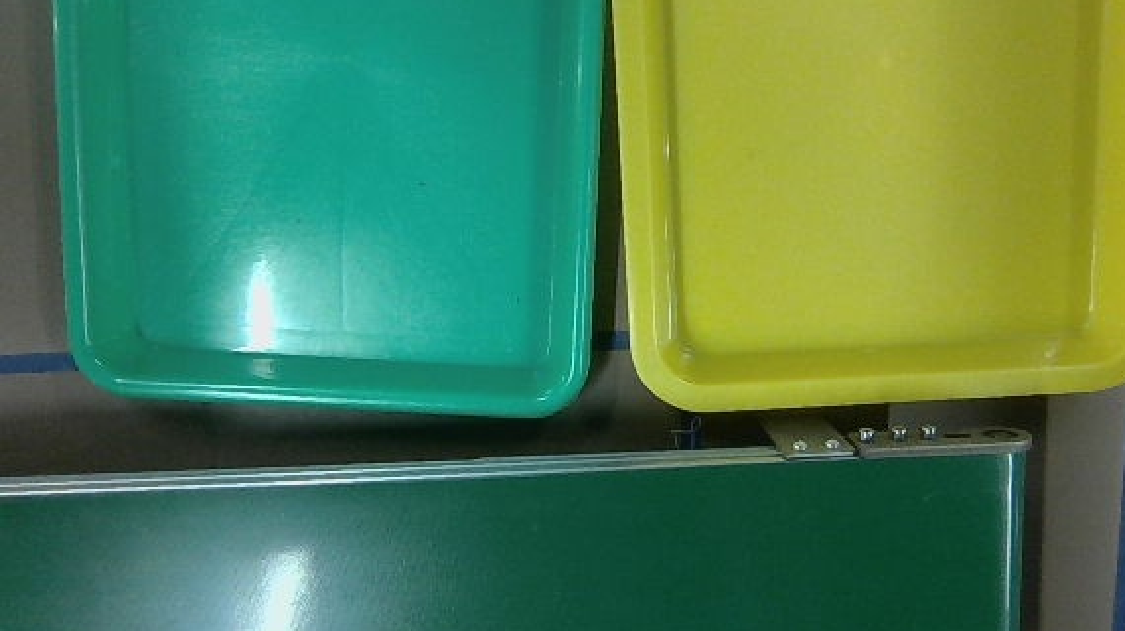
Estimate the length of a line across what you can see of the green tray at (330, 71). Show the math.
Real size ~ 24.8 cm
Opposite edges: (62, 140), (595, 140)
Size in pixels = 595 - 62 = 533 px
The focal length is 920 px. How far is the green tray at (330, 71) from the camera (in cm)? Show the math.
Depth = focal length * real size / size in pixels = 920 * 24.8 / 533 = 42.8 cm
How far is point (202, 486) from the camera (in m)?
0.411
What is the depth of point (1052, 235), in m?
0.466
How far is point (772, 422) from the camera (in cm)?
46.5
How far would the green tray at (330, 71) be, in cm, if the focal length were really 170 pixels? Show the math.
Depth = focal length * real size / size in pixels = 170 * 24.8 / 533 = 7.9 cm
